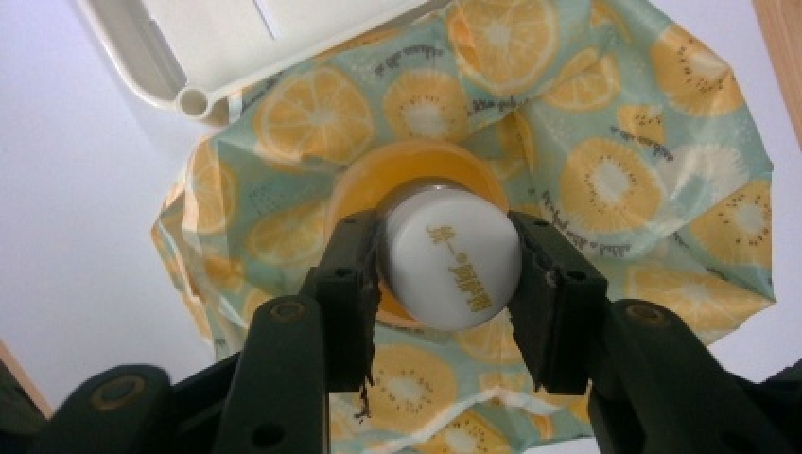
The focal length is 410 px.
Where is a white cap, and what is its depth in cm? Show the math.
Position in the image: (449, 248)
Opposite edges: (382, 251), (521, 267)
Apparent span = sqrt((521 - 382)**2 + (267 - 251)**2) = 140 px
Actual span ~ 3.1 cm
Depth = focal length * actual span / apparent span = 410 * 3.1 / 140 = 9.1 cm
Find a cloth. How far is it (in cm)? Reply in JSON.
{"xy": [572, 87], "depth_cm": 20.6}
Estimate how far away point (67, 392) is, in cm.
23.7
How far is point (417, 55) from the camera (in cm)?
18.2
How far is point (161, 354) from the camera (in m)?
0.24
